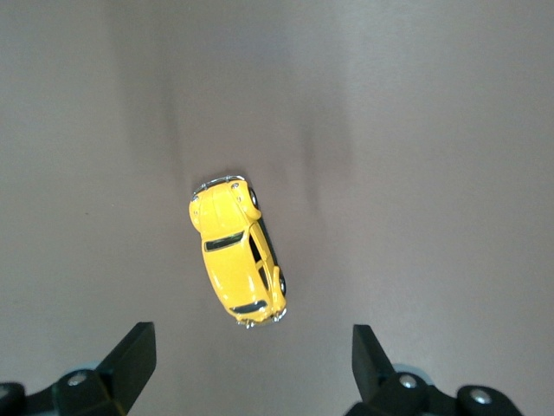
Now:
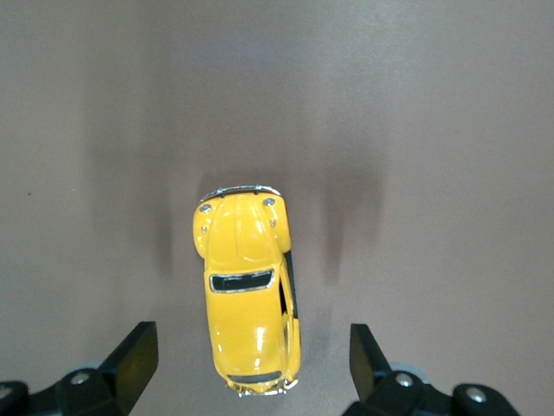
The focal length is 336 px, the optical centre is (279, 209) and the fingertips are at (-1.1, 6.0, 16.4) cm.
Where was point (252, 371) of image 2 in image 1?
[243, 301]
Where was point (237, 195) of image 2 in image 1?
[214, 186]
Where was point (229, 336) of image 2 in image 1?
[223, 279]
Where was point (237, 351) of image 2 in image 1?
[230, 288]
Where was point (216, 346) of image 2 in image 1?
[216, 285]
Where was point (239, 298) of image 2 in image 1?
[223, 253]
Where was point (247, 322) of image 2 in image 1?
[231, 268]
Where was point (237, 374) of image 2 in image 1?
[235, 306]
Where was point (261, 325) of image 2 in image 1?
[241, 269]
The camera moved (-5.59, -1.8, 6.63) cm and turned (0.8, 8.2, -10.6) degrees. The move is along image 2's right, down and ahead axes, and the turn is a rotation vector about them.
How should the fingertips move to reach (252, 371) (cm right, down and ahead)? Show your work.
In image 1: (243, 301)
Lens distortion: small
Without the rotation = (243, 301) rotated by (-0.8, -8.2, 10.6) degrees = (176, 296)
Parallax in x = 176 - 252 = -76 px
Pixels from centre = 176 - 279 = -103 px
Depth = (focal length × move right - pixels from centre × move ahead) / parallax = (336 × (-5.59) - (-103) × 6.63) / (-76) = (-1878.24 - (-682.89)) / (-76) = -1195.35 / (-76) = 15.7 cm
Right of the camera = (x - centre x) × depth / focal length = (252 - 279) × 15.7 / 336 = -1.3 cm
Down from the camera = (y - centre y) × depth / focal length = (371 - 209) × 15.7 / 336 = 7.6 cm
From the fingertips = (right, down, depth) - fingertips = (-1.3, 7.6, 15.7) - (-1.1, 6.0, 16.4) = (-0.2, 1.6, -0.7) cm
Would the fingertips close on that exact spot? maybe
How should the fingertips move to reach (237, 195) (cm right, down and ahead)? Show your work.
In image 1: (214, 186)
Lens distortion: small
Without the rotation = (214, 186) rotated by (-0.8, -8.2, 10.6) degrees = (168, 173)
Parallax in x = 168 - 237 = -69 px
Pixels from centre = 168 - 279 = -111 px
Depth = (focal length × move right - pixels from centre × move ahead) / parallax = (336 × (-5.59) - (-111) × 6.63) / (-69) = (-1878.24 - (-735.93)) / (-69) = -1142.31 / (-69) = 16.6 cm
Right of the camera = (x - centre x) × depth / focal length = (237 - 279) × 16.6 / 336 = -2.1 cm
Down from the camera = (y - centre y) × depth / focal length = (195 - 209) × 16.6 / 336 = -0.7 cm
From the fingertips = (right, down, depth) - fingertips = (-2.1, -0.7, 16.6) - (-1.1, 6.0, 16.4) = (-1.0, -6.7, 0.2) cm
Would the fingertips close on that exact spot? no
